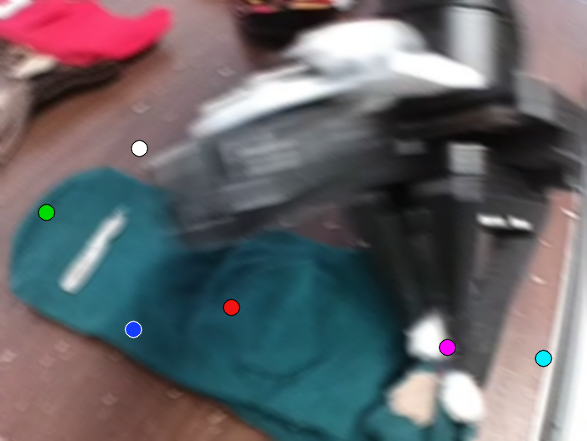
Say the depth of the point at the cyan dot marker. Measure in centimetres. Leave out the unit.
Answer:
18.9
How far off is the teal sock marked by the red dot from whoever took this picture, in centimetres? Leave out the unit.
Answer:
19.7
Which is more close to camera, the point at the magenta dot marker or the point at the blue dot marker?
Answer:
point at the magenta dot marker
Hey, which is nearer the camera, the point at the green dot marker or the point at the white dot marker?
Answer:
point at the green dot marker
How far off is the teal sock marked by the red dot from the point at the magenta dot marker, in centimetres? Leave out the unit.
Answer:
8.6
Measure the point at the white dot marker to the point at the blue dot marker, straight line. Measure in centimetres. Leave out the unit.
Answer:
12.6
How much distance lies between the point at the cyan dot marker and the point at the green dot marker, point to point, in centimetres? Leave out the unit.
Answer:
24.6
